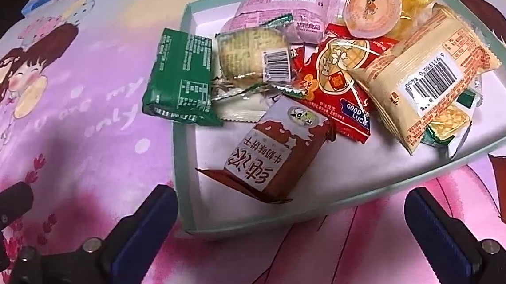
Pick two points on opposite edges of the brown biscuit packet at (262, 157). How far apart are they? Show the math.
True size ≈ 6.7 cm
Opposite edges: (239, 191), (300, 104)
Apparent size = √((300 − 239)² + (191 − 104)²) = 106 px
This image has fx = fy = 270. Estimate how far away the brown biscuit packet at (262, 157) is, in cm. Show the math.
Distance from the camera = focal length × true size ÷ apparent size = 270 × 6.7 ÷ 106 = 17.1 cm
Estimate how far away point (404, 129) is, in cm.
14.7
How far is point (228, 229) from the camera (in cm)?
14.2
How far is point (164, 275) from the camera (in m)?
0.137
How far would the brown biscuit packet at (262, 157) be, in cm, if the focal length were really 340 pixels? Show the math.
Distance from the camera = focal length × true size ÷ apparent size = 340 × 6.7 ÷ 106 = 21.5 cm
